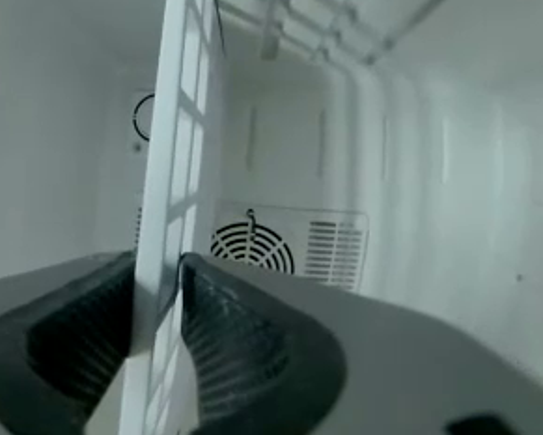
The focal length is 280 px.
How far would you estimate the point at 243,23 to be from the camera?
0.143 m

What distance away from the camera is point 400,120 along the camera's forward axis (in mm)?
250

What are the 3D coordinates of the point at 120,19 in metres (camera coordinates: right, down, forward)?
(-0.087, -0.119, 0.126)

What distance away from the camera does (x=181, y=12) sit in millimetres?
76

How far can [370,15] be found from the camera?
0.459 feet

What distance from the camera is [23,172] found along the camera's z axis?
0.412ft

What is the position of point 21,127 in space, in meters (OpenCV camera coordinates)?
(-0.142, -0.043, 0.114)

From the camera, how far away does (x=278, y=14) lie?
5.35 inches

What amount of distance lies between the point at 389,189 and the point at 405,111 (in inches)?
2.72

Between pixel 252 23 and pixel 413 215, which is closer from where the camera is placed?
pixel 252 23

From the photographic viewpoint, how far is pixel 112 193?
22.6cm

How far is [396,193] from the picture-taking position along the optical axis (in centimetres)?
26.4

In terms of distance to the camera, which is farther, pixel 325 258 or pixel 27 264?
pixel 325 258

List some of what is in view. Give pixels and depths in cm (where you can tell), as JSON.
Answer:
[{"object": "white wire shelf", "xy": [187, 58]}, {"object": "round vent grille", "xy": [256, 247], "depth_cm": 24.6}]

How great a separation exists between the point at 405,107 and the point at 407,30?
0.323ft

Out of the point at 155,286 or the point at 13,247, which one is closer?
the point at 155,286

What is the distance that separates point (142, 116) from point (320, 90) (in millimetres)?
156

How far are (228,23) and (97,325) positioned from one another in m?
0.166
